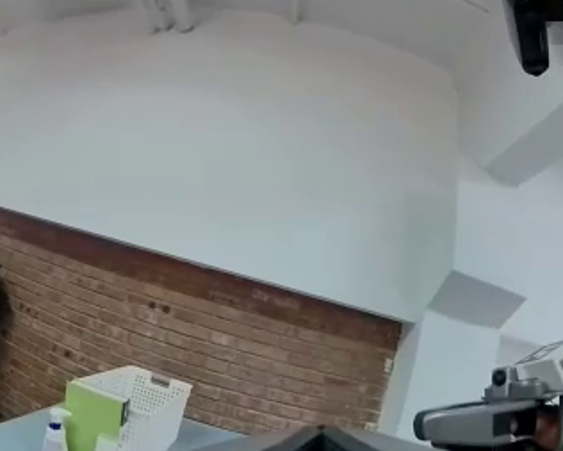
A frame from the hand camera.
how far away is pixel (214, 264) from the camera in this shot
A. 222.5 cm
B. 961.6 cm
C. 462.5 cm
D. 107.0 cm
D
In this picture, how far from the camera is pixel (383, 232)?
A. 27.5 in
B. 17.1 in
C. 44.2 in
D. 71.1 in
C
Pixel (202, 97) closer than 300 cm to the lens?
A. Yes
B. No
A
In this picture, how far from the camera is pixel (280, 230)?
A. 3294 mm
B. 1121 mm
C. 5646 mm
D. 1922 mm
B
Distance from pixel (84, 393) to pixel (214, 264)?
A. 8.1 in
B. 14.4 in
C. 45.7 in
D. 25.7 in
D
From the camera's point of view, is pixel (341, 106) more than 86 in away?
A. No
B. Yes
A
